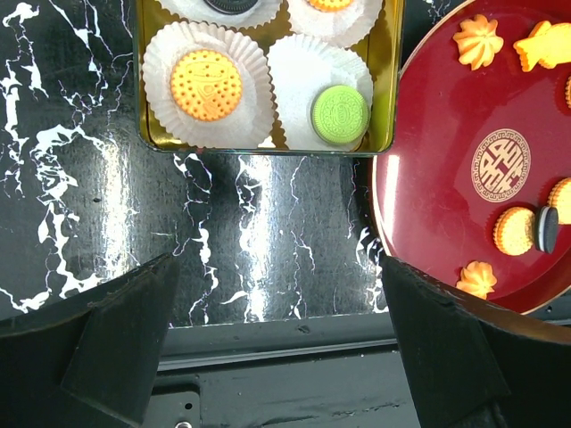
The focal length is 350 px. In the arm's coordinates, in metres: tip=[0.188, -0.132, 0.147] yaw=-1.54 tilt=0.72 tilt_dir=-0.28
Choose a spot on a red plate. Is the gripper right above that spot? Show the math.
Red plate: at (498, 116)
Where the gripper would land: (238, 209)
Gap right in the picture ≈ 0.243 m
Gap up in the picture ≈ 0.082 m
Picture right, in the arm's axes = (cos(yaw), sin(yaw)) = (cos(-1.54), sin(-1.54)) = (0.031, -1.000)
Picture up, in the arm's axes = (-sin(yaw), cos(yaw)) = (1.000, 0.031)
Move = gap right × picture right + gap up × picture up = 0.243 × (0.031, -1.000) + 0.082 × (1.000, 0.031) = (0.090, -0.240) m
Goal = tip + move = (0.188, -0.132) + (0.090, -0.240) = (0.278, -0.372) m
Length of the move = √(0.090² + (-0.240)²) = 0.256 m
Lined up (within 0.02 m)? 0.256 ≥ 0.02, so no
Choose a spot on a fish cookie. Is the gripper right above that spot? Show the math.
Fish cookie: at (546, 48)
Where the gripper would land: (238, 209)
Gap right in the picture ≈ 0.271 m
Gap up in the picture ≈ 0.139 m
Picture right, in the arm's axes = (cos(yaw), sin(yaw)) = (cos(-1.54), sin(-1.54)) = (0.031, -1.000)
Picture up, in the arm's axes = (-sin(yaw), cos(yaw)) = (1.000, 0.031)
Move = gap right × picture right + gap up × picture up = 0.271 × (0.031, -1.000) + 0.139 × (1.000, 0.031) = (0.147, -0.267) m
Goal = tip + move = (0.188, -0.132) + (0.147, -0.267) = (0.335, -0.399) m
Length of the move = √(0.147² + (-0.267)²) = 0.305 m
Lined up (within 0.02 m)? 0.305 ≥ 0.02, so no
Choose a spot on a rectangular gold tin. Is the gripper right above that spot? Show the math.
Rectangular gold tin: at (379, 48)
Where the gripper would land: (238, 209)
Gap right in the picture ≈ 0.104 m
Gap up in the picture ≈ 0.124 m
Picture right, in the arm's axes = (cos(yaw), sin(yaw)) = (cos(-1.54), sin(-1.54)) = (0.031, -1.000)
Picture up, in the arm's axes = (-sin(yaw), cos(yaw)) = (1.000, 0.031)
Move = gap right × picture right + gap up × picture up = 0.104 × (0.031, -1.000) + 0.124 × (1.000, 0.031) = (0.127, -0.100) m
Goal = tip + move = (0.188, -0.132) + (0.127, -0.100) = (0.315, -0.232) m
Length of the move = √(0.127² + (-0.100)²) = 0.162 m
Lined up (within 0.02 m)? 0.162 ≥ 0.02, so no
